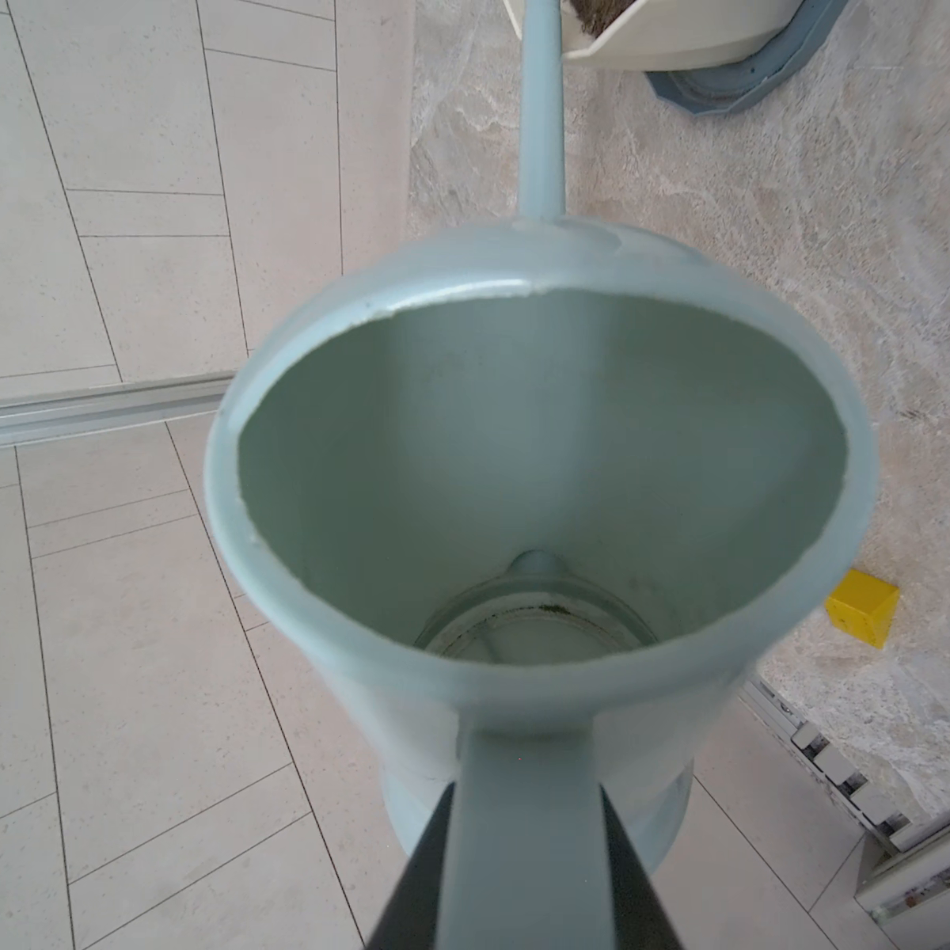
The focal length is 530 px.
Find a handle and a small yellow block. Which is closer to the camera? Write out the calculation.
Handle: at (526, 892), depth ≈ 4.9 cm
Small yellow block: at (864, 602), depth ≈ 30.2 cm
Depths: 4.9 < 30.2
Answer: handle
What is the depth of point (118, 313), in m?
0.54
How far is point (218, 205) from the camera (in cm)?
54.1
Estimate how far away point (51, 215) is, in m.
0.47
